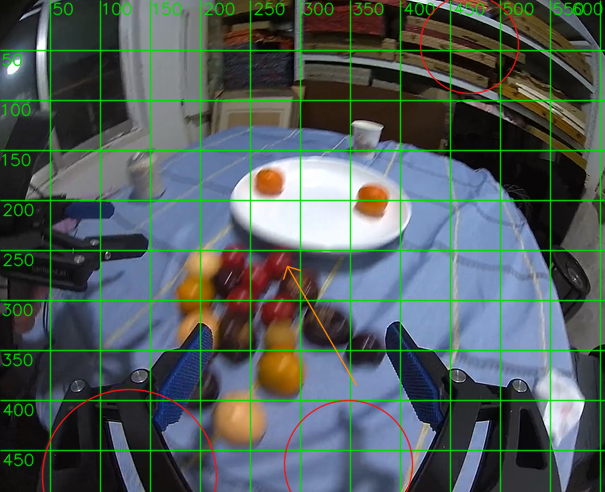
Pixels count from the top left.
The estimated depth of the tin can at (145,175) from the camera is 14.6 inches.
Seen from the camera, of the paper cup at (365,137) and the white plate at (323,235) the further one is the paper cup.
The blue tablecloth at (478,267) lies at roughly 11.3 inches from the camera.
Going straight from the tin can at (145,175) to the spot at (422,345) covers 19.3 inches.
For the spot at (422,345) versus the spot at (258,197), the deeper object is the spot at (258,197).
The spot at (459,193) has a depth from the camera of 18.2 inches.
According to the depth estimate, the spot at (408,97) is 42.5 inches from the camera.
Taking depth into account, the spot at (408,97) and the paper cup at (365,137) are 35.3 inches apart.
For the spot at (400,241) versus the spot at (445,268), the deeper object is the spot at (400,241).
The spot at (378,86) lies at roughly 45.3 inches from the camera.
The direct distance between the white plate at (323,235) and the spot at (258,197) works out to 5.1 inches.
